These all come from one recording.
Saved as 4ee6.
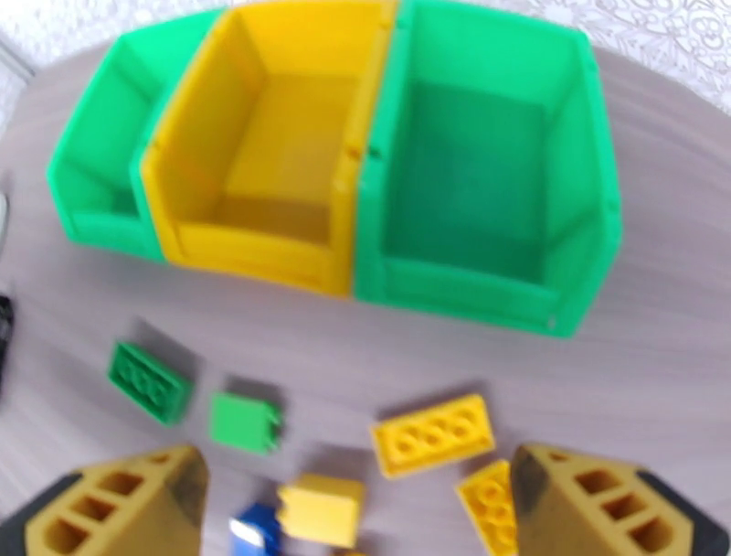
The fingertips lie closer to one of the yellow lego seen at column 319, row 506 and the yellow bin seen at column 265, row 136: the yellow lego.
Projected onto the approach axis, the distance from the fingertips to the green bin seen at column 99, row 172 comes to 20.4cm.
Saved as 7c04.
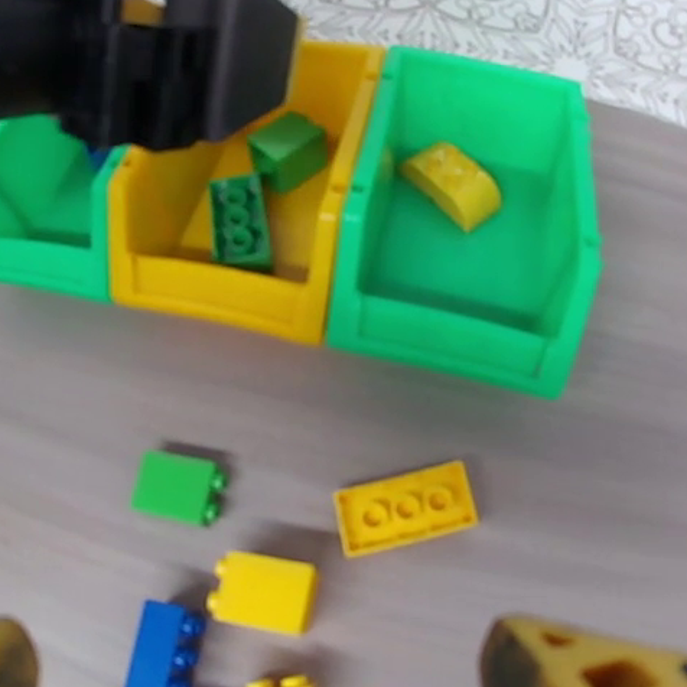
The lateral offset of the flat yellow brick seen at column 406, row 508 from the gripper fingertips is 6.5cm right.
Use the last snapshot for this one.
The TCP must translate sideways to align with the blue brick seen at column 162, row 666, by 4.8cm left.
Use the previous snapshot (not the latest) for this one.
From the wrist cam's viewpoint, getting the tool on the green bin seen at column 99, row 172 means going up.
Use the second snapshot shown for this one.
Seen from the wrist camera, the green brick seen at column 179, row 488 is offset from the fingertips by 4.4cm left.
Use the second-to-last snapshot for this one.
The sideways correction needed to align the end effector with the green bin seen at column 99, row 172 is 22.0cm left.
